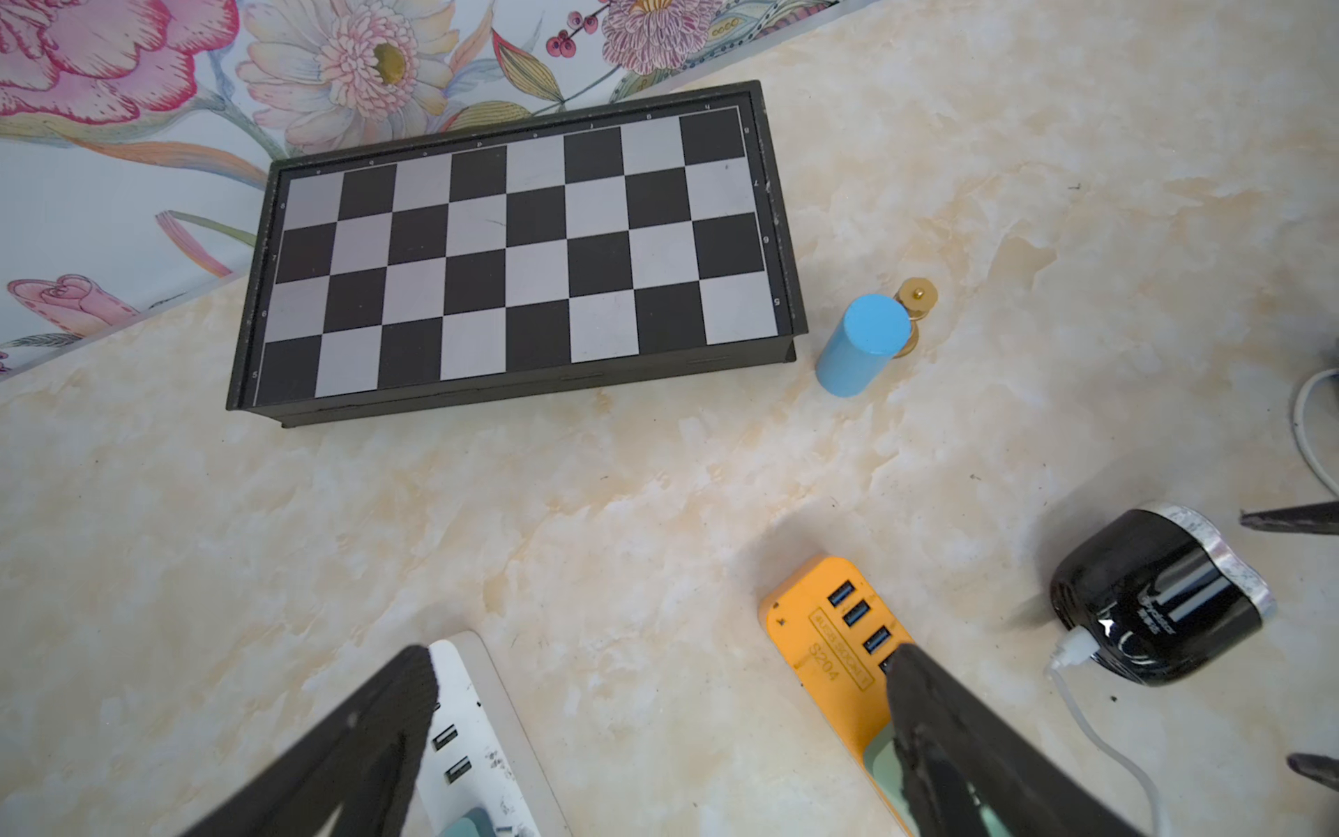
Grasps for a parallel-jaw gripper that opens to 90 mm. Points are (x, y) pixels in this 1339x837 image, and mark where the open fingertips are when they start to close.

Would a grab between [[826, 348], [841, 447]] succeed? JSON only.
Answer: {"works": false, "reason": "finger_hits_object"}

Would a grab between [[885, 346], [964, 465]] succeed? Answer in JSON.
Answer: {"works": false, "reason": "finger_hits_object"}

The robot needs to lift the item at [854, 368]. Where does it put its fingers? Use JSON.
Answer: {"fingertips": [[801, 367], [914, 341]]}

